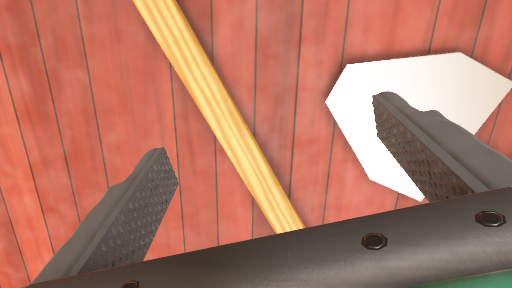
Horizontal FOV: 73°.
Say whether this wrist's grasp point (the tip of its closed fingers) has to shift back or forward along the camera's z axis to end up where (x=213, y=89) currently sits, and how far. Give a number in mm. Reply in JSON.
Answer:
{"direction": "forward", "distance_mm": 304}

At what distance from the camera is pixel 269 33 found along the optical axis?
0.476m

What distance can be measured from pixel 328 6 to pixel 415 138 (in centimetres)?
38.5

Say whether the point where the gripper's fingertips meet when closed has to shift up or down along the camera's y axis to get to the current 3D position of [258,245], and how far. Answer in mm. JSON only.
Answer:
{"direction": "down", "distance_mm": 22}

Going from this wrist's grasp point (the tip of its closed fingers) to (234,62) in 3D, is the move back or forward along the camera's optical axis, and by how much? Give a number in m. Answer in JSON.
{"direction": "forward", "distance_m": 0.307}

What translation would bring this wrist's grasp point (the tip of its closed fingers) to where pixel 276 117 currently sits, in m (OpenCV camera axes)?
(0.024, -0.039, 0.339)

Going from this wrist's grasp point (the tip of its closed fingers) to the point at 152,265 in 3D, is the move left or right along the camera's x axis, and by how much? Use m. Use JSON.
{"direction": "left", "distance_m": 0.030}

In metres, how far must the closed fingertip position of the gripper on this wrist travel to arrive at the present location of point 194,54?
0.322

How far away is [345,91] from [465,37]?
0.575ft

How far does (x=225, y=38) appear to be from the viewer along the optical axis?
0.479m

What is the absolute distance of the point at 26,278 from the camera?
2.165 ft

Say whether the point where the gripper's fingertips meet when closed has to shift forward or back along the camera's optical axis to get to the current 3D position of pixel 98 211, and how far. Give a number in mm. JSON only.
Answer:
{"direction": "back", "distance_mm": 51}

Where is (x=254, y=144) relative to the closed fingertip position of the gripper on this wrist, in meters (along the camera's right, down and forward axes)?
(-0.009, 0.002, 0.339)

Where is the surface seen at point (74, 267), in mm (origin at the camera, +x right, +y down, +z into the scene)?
(-55, 37, 105)

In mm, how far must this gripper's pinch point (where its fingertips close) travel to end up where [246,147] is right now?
340

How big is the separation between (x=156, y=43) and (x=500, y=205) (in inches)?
18.91

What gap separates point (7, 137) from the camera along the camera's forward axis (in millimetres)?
543

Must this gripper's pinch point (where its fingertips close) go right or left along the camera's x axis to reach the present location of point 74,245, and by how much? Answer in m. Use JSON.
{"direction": "left", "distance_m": 0.067}

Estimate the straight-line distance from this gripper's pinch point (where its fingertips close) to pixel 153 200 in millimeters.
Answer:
66

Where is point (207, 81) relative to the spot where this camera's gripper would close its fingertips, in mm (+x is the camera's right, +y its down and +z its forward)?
(-75, -86, 300)
